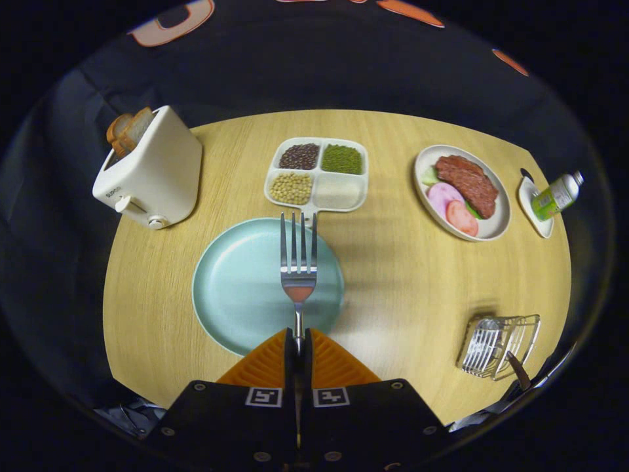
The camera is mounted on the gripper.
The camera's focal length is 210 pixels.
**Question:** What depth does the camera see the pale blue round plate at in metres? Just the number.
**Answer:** 0.285

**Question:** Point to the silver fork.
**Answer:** column 299, row 282

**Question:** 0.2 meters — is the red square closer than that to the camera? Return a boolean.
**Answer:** Red square not found.

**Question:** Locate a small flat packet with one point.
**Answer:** Not in the image.

